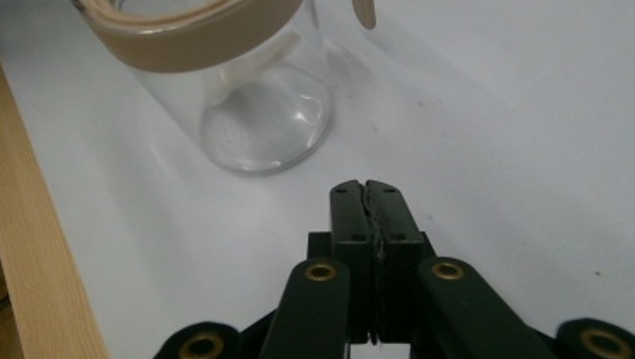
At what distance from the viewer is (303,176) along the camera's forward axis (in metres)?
0.18

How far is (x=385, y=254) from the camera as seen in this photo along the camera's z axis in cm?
7.5

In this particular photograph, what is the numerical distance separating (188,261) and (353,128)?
10.4cm

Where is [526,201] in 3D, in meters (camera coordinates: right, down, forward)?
(0.093, 0.010, 0.160)

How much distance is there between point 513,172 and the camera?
0.547 ft

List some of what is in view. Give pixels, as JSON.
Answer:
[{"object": "jar", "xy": [228, 75]}]

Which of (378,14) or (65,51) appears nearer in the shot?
(378,14)

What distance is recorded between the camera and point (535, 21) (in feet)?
0.67

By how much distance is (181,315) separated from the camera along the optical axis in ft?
0.54

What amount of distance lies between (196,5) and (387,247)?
8.8cm

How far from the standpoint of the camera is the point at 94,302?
173 millimetres

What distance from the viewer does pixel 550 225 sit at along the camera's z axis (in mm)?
154

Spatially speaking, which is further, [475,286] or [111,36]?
[111,36]

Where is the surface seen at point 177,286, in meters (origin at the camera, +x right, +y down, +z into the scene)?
(-0.063, 0.049, 0.170)

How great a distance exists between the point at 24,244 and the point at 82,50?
13.4cm

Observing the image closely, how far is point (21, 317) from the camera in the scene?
18.7 cm

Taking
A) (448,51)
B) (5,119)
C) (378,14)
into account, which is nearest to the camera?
(448,51)

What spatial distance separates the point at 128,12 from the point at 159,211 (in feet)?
0.33
